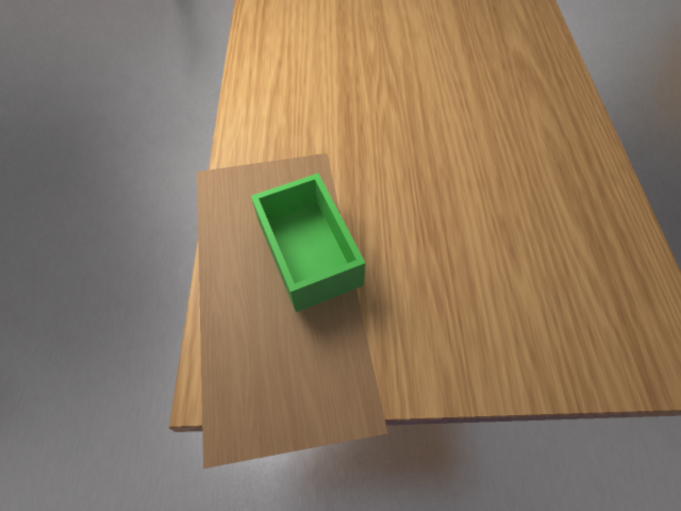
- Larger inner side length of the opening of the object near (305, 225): 0.143m
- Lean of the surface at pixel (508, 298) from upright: 90 deg
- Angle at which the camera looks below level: 60 deg
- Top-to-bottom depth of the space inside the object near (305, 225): 0.055m
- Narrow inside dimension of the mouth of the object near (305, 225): 0.084m
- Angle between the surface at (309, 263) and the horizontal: 0 deg
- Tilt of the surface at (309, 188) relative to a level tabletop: 90 deg
